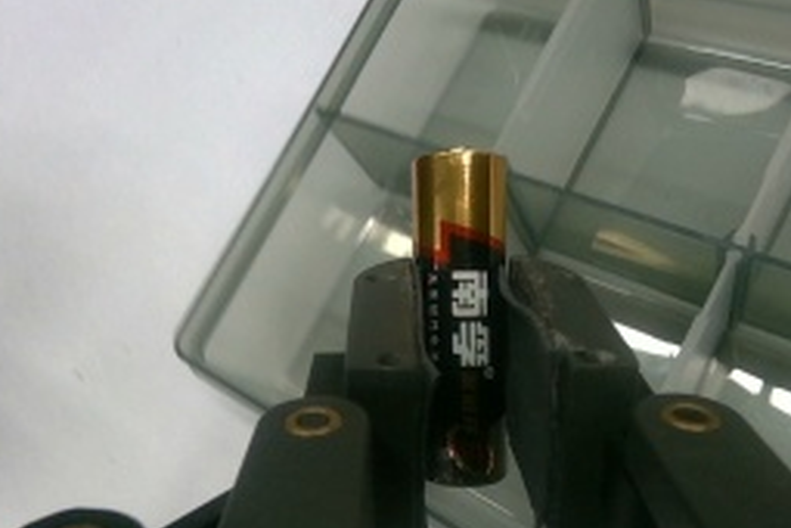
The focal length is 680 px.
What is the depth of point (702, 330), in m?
0.11
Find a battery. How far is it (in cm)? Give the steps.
Position in the image: (460, 200)
Opposite edges: (460, 150), (460, 482)
Span in the image = 482 - 150 = 332 px
Real span: about 4.5 cm
Distance = focal length * real span / span in the image = 680 * 4.5 / 332 = 9.2 cm
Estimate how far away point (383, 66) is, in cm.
17.4
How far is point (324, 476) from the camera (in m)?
0.06
